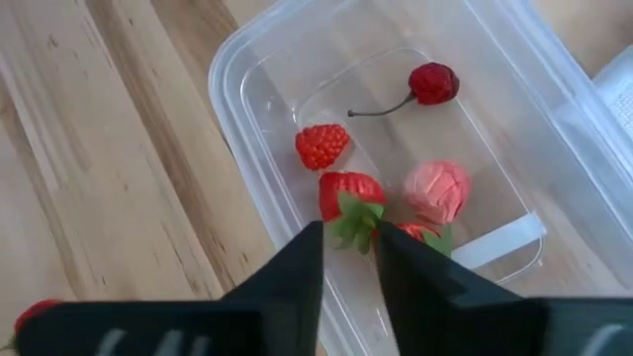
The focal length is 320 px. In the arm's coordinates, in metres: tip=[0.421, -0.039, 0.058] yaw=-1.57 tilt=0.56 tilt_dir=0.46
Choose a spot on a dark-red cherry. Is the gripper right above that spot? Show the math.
Dark-red cherry: pixel (433, 83)
Going straight down, the gripper lands at: (373, 230)
Offset right in the image ~ 0.032 m
Offset up in the image ~ 0.071 m
Image right, in the arm's axes = (cos(yaw), sin(yaw)) = (cos(-1.57), sin(-1.57)) = (0.001, -1.000)
Image up, in the arm's axes = (-sin(yaw), cos(yaw)) = (1.000, 0.001)
Move = offset right * image right + offset up * image up = 0.032 * (0.001, -1.000) + 0.071 * (1.000, 0.001) = (0.071, -0.032) m
Target = tip + move = (0.421, -0.039) + (0.071, -0.032) = (0.492, -0.071) m
Length of the move = sqrt(0.071**2 + (-0.032)**2) = 0.078 m
Lined up (within 0.02 m)? 0.078 >= 0.02, so no
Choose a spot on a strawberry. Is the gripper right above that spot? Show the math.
Strawberry: pixel (350, 198)
Going straight down, the gripper lands at: (373, 230)
Offset right in the image ~ -0.003 m
Offset up in the image ~ 0.014 m
Image right, in the arm's axes = (cos(yaw), sin(yaw)) = (cos(-1.57), sin(-1.57)) = (0.001, -1.000)
Image up, in the arm's axes = (-sin(yaw), cos(yaw)) = (1.000, 0.001)
Move = offset right * image right + offset up * image up = -0.003 * (0.001, -1.000) + 0.014 * (1.000, 0.001) = (0.014, 0.003) m
Target = tip + move = (0.421, -0.039) + (0.014, 0.003) = (0.435, -0.036) m
Length of the move = sqrt(0.014**2 + 0.003**2) = 0.014 m
Lined up (within 0.02 m)? 0.014 < 0.02, so yes
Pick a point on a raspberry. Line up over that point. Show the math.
Raspberry: pixel (321, 145)
Going straight down, the gripper lands at: (373, 230)
Offset right in the image ~ -0.023 m
Offset up in the image ~ 0.042 m
Image right, in the arm's axes = (cos(yaw), sin(yaw)) = (cos(-1.57), sin(-1.57)) = (0.001, -1.000)
Image up, in the arm's axes = (-sin(yaw), cos(yaw)) = (1.000, 0.001)
Move = offset right * image right + offset up * image up = -0.023 * (0.001, -1.000) + 0.042 * (1.000, 0.001) = (0.042, 0.023) m
Target = tip + move = (0.421, -0.039) + (0.042, 0.023) = (0.463, -0.016) m
Length of the move = sqrt(0.042**2 + 0.023**2) = 0.048 m
Lined up before moving (within 0.02 m)? 0.048 >= 0.02, so no
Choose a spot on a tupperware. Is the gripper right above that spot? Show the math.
Tupperware: pixel (259, 68)
Going straight down, the gripper lands at: (373, 230)
Offset right in the image ~ -0.045 m
Offset up in the image ~ 0.074 m
Image right, in the arm's axes = (cos(yaw), sin(yaw)) = (cos(-1.57), sin(-1.57)) = (0.001, -1.000)
Image up, in the arm's axes = (-sin(yaw), cos(yaw)) = (1.000, 0.001)
Move = offset right * image right + offset up * image up = -0.045 * (0.001, -1.000) + 0.074 * (1.000, 0.001) = (0.074, 0.045) m
Target = tip + move = (0.421, -0.039) + (0.074, 0.045) = (0.495, 0.006) m
Length of the move = sqrt(0.074**2 + 0.045**2) = 0.087 m
Lined up (within 0.02 m)? 0.087 >= 0.02, so no
